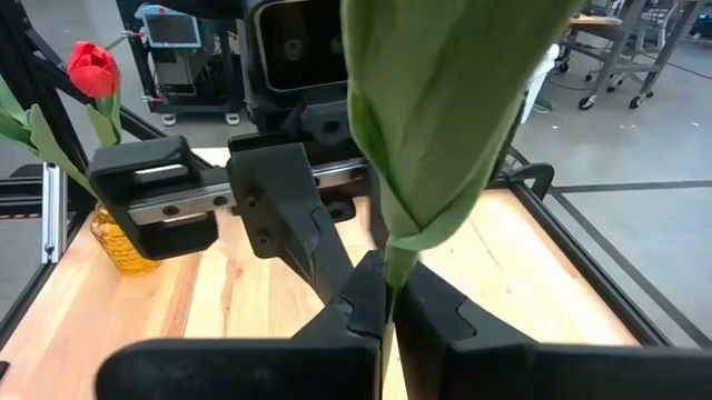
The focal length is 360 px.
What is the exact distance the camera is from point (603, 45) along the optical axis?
11.295 feet

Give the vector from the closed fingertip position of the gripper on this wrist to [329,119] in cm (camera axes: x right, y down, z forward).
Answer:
(-2.3, -5.4, 4.7)

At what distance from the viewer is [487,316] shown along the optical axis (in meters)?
0.07

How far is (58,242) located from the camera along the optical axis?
0.49 m

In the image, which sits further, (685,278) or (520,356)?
(685,278)

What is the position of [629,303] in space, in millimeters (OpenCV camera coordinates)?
(351, 132, 461)

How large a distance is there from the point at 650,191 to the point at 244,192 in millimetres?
2890

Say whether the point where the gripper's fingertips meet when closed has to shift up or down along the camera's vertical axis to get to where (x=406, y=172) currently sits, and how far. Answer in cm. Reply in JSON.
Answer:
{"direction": "up", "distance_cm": 2.5}

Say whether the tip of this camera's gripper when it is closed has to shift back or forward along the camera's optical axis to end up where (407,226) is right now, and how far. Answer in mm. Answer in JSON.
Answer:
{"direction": "back", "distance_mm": 29}

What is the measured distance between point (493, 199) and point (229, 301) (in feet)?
1.55

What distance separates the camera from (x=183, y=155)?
0.457 ft

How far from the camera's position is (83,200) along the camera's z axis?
0.55 metres

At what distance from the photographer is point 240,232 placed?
54.5 centimetres

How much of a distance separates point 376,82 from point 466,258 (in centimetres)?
50.1

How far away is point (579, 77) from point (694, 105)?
1.08m

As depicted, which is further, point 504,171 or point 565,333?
point 504,171

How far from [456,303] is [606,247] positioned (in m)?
2.20

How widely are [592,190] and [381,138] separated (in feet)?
8.69

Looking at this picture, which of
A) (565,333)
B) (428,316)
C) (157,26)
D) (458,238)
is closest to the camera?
(428,316)

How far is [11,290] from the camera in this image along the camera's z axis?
1.478ft

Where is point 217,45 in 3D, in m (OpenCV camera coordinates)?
(-1.055, -1.179, 2.681)

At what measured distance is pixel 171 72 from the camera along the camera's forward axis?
2.42m

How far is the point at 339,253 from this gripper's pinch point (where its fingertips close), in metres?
0.02

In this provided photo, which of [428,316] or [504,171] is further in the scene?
[504,171]

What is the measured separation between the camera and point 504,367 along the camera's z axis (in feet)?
0.14

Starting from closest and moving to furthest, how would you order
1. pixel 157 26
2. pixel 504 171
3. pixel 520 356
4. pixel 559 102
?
pixel 520 356, pixel 504 171, pixel 157 26, pixel 559 102

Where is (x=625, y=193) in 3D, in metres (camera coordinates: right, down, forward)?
(1.694, -0.051, 2.255)
